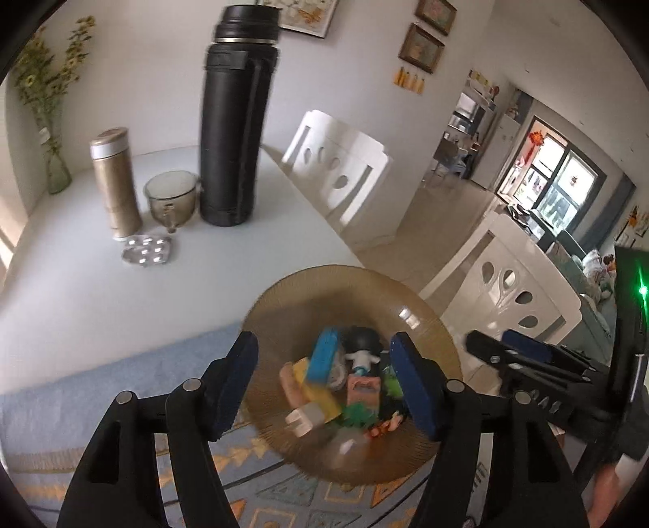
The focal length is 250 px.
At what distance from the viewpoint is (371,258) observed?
1.702 metres

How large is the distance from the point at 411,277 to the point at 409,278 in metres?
0.024

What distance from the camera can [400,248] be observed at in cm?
187.2

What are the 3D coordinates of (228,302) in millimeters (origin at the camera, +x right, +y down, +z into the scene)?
(-129, 44, 329)

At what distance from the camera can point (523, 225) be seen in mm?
2378

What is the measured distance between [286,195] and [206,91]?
0.317 metres

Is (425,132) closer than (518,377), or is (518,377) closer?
(518,377)

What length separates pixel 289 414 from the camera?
0.228 metres

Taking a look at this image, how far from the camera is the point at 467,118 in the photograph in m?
3.182

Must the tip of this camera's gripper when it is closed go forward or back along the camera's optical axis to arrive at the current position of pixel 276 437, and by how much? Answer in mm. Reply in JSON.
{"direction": "forward", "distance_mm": 56}

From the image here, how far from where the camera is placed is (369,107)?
34.23 inches

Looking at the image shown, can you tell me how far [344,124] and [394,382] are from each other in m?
0.593

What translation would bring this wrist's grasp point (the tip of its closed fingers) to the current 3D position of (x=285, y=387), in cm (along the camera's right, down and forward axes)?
(-4.0, 9.5, 12.5)

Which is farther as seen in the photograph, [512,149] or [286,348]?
[512,149]

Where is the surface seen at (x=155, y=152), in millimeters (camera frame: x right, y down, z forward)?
(-514, -367, 581)

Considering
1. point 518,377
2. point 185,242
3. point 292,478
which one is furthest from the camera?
point 185,242

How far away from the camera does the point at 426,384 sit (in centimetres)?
7.6

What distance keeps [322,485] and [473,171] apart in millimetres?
5285

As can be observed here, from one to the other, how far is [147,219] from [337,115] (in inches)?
31.00

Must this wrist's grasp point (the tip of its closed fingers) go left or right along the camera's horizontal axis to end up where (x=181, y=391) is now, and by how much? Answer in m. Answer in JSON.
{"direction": "left", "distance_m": 0.047}

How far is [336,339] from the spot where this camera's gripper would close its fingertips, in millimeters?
162

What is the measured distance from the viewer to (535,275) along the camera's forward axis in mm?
425

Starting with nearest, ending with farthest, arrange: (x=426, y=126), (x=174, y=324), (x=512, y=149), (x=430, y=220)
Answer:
(x=174, y=324) < (x=426, y=126) < (x=430, y=220) < (x=512, y=149)

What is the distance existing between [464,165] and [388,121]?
9.447ft

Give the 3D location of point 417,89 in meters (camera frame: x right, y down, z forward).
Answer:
(0.452, -0.851, 0.881)

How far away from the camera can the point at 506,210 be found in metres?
2.439

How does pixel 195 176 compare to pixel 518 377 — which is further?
pixel 195 176
